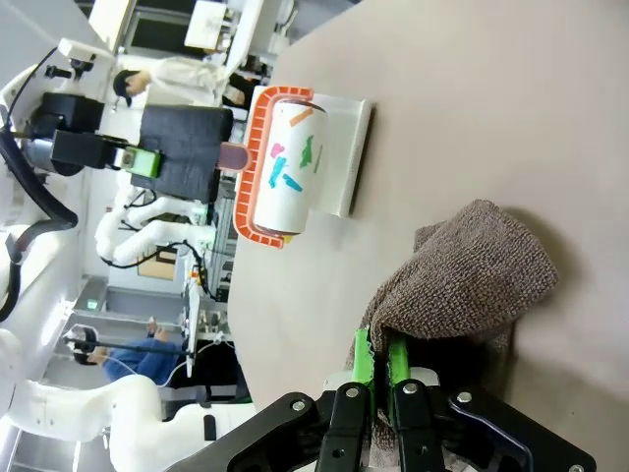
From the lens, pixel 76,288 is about 469.2 cm away.
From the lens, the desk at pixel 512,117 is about 16.0 cm away.
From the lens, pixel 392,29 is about 27.4 cm away.
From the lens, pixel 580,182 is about 12.3 cm away.
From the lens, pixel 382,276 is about 25.9 cm away.
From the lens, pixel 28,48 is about 204.7 cm away.
